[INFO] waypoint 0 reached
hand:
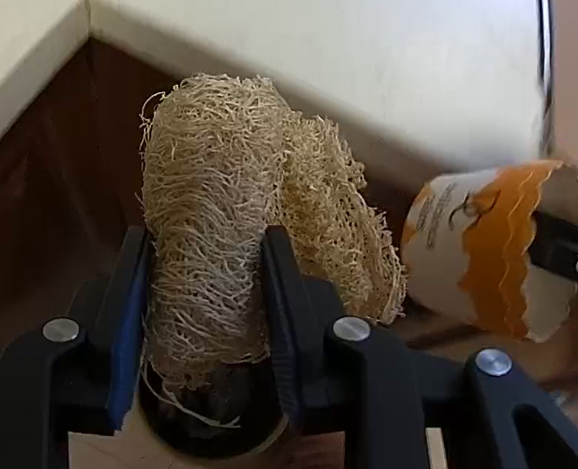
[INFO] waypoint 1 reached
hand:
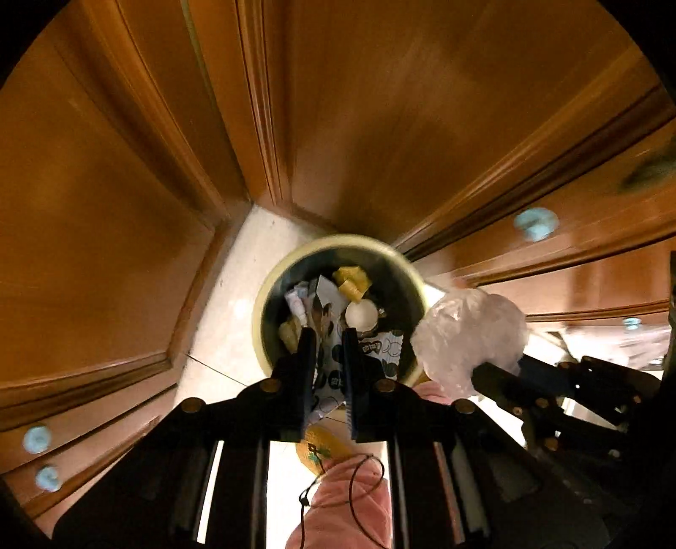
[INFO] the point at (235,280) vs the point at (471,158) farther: the point at (235,280)
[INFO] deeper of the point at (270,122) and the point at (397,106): the point at (270,122)
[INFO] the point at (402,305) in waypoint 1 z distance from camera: 0.41 meters
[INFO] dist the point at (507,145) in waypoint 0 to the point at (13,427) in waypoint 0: 0.29 meters
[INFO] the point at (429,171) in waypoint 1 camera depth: 0.23 meters
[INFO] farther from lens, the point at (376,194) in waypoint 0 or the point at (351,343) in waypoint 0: the point at (376,194) in waypoint 0
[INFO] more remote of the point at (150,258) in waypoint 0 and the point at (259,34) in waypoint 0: the point at (259,34) in waypoint 0
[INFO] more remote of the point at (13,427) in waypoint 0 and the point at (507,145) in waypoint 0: the point at (507,145) in waypoint 0
